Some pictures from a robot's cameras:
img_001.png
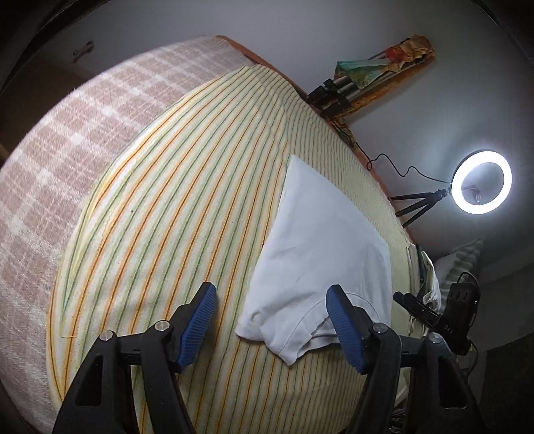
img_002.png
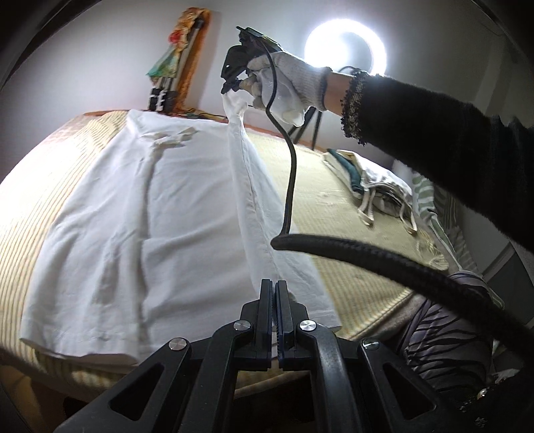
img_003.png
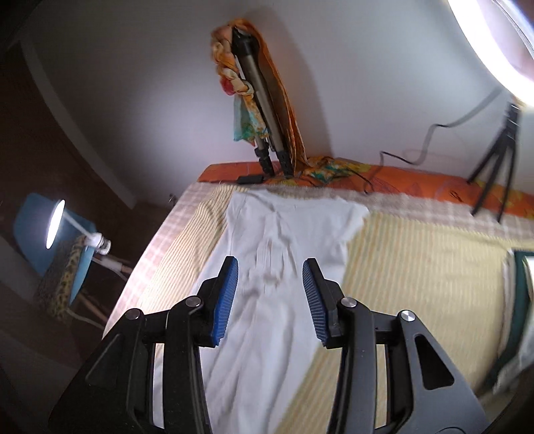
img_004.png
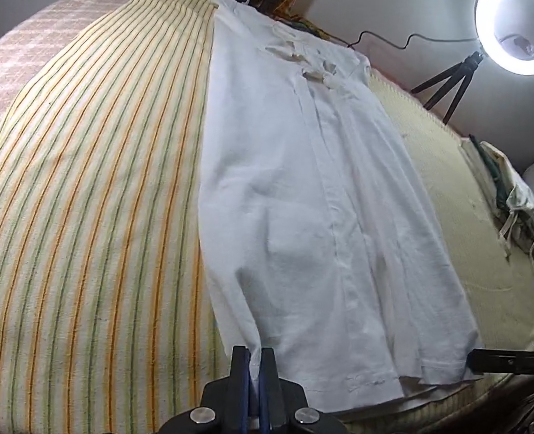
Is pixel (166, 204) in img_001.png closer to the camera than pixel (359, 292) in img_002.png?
yes

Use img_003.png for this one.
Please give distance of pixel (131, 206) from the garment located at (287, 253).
1.659m

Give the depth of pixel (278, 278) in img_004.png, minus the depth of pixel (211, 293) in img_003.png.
0.070m

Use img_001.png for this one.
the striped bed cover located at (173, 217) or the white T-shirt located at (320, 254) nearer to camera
the striped bed cover

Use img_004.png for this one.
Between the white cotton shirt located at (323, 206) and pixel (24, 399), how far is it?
0.202m

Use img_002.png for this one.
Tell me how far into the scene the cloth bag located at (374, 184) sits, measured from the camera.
0.434m

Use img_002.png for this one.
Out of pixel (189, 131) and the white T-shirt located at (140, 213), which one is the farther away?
pixel (189, 131)

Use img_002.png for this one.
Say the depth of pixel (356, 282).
0.246m

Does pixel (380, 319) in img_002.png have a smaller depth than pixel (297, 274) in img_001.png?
no

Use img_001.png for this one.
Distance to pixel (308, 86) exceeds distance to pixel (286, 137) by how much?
0.155m

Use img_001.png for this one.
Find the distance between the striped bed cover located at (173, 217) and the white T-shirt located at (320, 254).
0.140m

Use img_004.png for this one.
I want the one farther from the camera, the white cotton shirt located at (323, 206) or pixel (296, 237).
the white cotton shirt located at (323, 206)

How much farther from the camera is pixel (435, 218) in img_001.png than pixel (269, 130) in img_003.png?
0.284m

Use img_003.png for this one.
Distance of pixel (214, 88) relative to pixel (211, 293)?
0.454m

